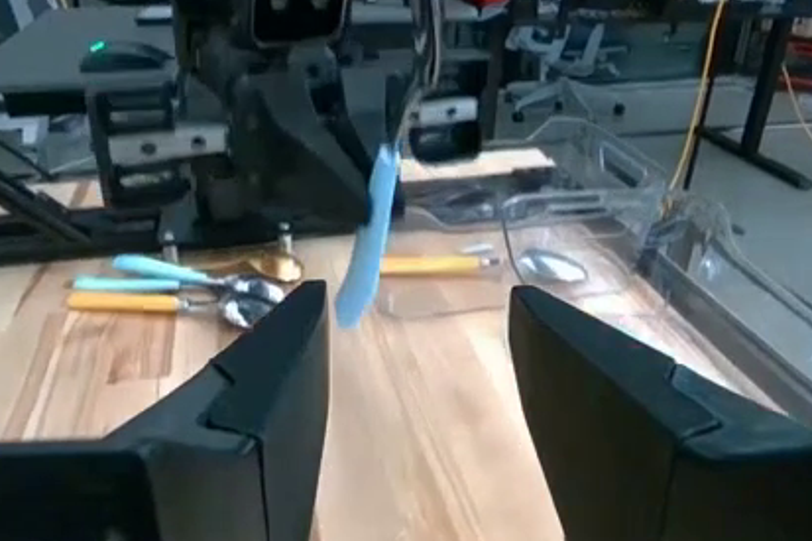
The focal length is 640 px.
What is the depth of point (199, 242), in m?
0.590
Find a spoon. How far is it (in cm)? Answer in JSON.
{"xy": [545, 266], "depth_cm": 56.7}
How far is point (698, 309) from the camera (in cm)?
50.4
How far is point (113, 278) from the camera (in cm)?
55.1
